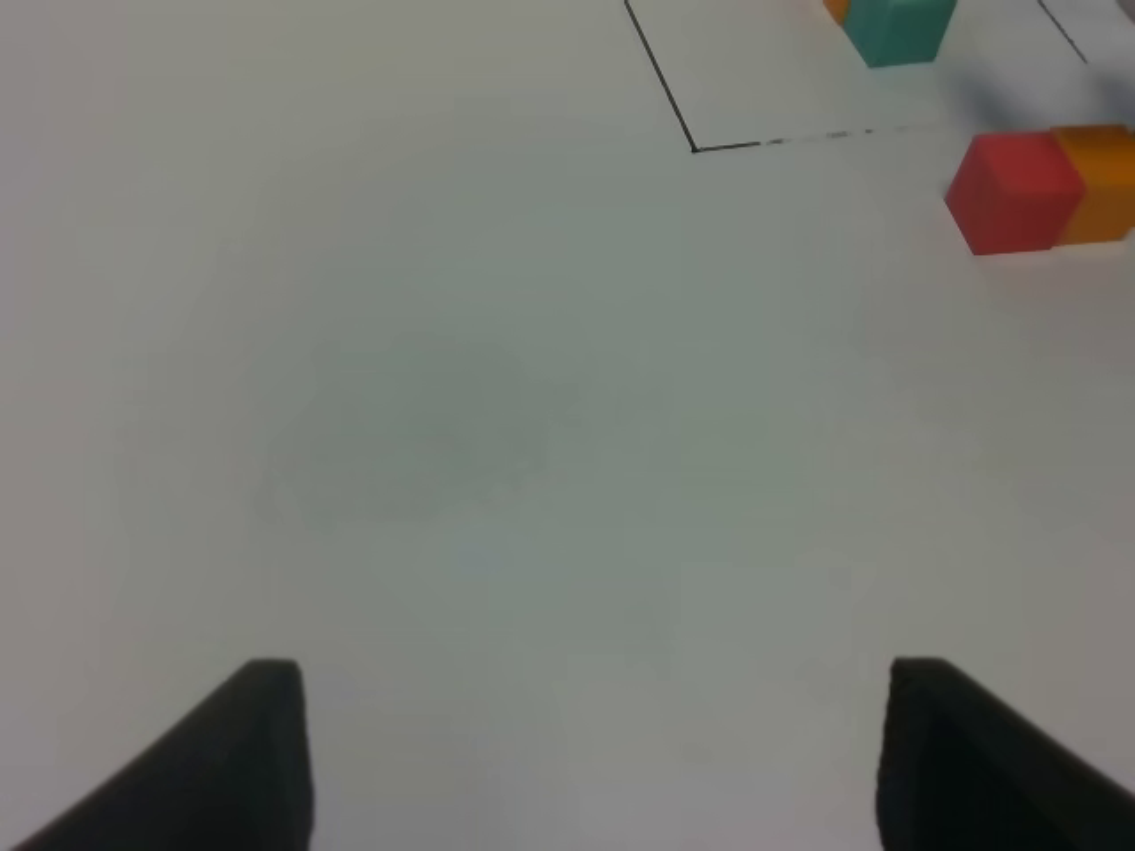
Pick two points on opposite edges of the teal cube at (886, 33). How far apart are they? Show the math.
True size ≈ 5.1 cm
Edges: (846, 33), (944, 33)
Size in the image = 944 - 846 = 98 px
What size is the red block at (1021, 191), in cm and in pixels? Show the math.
True size ≈ 6.1 cm
Edges: (945, 197), (1083, 187)
Size in the image = sqrt((1083 - 945)^2 + (197 - 187)^2) = 138 px
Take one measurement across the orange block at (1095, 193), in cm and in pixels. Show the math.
True size ≈ 5.2 cm
Edges: (1092, 126), (1098, 241)
Size in the image = sqrt((1098 - 1092)^2 + (241 - 126)^2) = 115 px
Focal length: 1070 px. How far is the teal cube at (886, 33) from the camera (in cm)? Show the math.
Depth = focal length * true size / size in the image = 1070 * 5.1 / 98 = 55.7 cm
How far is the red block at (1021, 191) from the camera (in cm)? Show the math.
Depth = focal length * true size / size in the image = 1070 * 6.1 / 138 = 47.3 cm
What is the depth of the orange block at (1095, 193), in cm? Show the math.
Depth = focal length * true size / size in the image = 1070 * 5.2 / 115 = 48.4 cm
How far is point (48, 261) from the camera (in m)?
0.462
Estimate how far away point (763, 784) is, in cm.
34.4
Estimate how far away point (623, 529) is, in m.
0.398
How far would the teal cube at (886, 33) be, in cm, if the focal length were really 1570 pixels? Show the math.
Depth = focal length * true size / size in the image = 1570 * 5.1 / 98 = 81.7 cm
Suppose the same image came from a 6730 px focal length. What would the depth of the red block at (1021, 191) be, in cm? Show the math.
Depth = focal length * true size / size in the image = 6730 * 6.1 / 138 = 297.5 cm
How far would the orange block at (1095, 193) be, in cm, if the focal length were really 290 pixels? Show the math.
Depth = focal length * true size / size in the image = 290 * 5.2 / 115 = 13.1 cm
